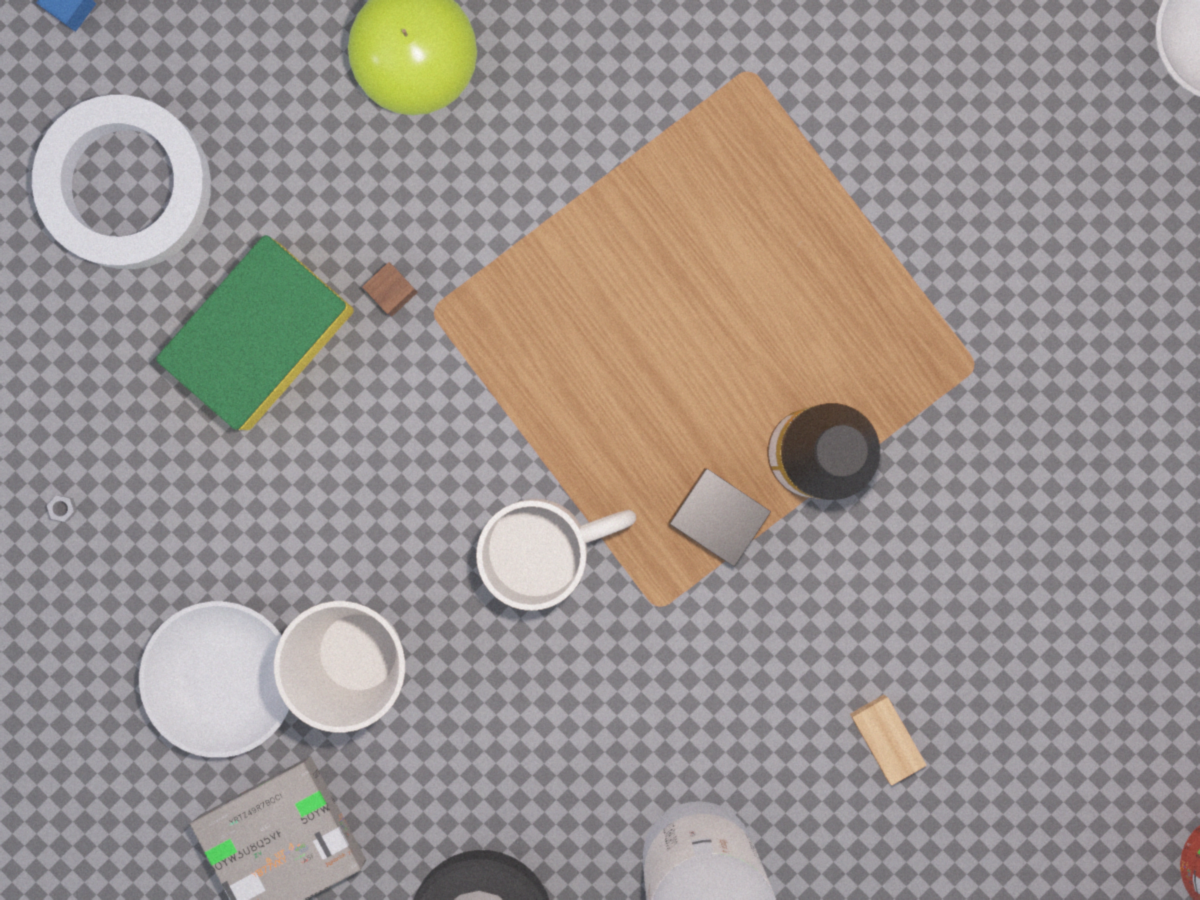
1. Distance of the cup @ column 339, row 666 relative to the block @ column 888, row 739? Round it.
Roughly 0.37 m
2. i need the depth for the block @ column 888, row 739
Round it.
Roughly 1.10 m
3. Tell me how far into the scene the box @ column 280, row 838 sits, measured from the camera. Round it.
Roughly 1.09 m
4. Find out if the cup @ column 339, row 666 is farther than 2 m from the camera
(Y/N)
N
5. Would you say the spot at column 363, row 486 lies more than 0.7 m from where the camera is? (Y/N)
Y
